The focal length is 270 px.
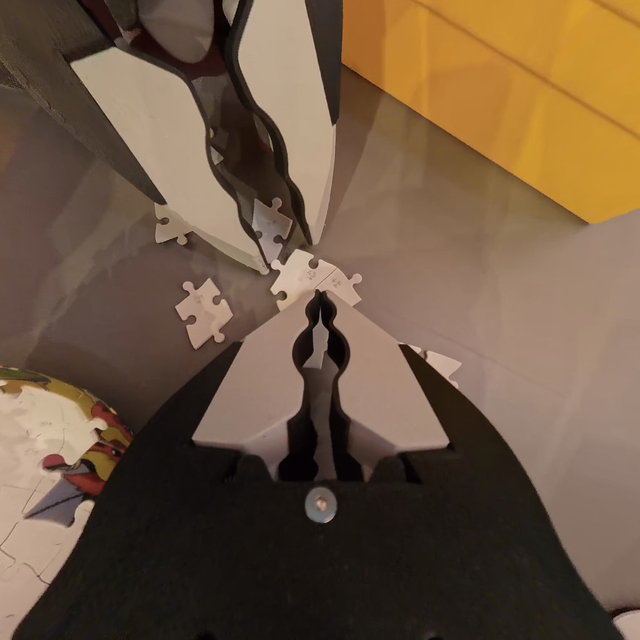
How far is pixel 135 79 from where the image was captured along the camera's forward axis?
79mm

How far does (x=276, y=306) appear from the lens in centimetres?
15.6

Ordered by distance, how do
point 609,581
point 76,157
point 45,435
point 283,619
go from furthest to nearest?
point 76,157 > point 609,581 > point 45,435 > point 283,619

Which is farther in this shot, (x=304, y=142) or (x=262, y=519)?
(x=304, y=142)

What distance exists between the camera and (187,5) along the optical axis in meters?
0.086

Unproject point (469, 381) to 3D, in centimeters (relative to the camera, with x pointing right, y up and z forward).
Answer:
(8.4, -3.5, 15.0)

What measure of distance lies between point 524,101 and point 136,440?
0.198 meters

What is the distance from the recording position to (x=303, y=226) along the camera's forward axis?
0.447ft

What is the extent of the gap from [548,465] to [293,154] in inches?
7.90

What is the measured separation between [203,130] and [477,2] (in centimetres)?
11.8

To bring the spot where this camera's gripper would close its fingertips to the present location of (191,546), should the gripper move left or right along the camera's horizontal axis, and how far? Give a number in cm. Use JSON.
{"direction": "left", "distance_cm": 2.2}

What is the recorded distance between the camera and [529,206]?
0.160 m

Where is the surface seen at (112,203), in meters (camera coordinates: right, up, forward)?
(-0.126, 0.071, 0.163)

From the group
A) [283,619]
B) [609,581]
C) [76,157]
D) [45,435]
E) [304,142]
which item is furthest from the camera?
[76,157]

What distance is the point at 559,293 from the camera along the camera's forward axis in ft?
0.506

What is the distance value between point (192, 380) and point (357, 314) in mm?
66

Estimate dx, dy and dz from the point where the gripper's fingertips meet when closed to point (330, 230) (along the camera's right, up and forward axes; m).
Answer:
(0.006, 0.039, 0.008)

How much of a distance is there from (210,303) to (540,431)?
197mm

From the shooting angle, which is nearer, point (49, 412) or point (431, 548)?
point (431, 548)

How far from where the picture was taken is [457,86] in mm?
137

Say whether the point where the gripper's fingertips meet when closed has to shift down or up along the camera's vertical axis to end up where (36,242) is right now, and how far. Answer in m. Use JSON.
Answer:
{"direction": "up", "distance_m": 0.032}

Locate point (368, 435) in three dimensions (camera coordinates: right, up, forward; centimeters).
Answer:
(1.2, -2.9, 6.7)

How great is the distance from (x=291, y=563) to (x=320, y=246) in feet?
0.469

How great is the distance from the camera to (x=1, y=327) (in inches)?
6.14

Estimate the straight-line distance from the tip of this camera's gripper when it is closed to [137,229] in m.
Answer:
0.118

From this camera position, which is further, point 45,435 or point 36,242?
point 36,242

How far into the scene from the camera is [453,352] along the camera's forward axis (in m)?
0.152
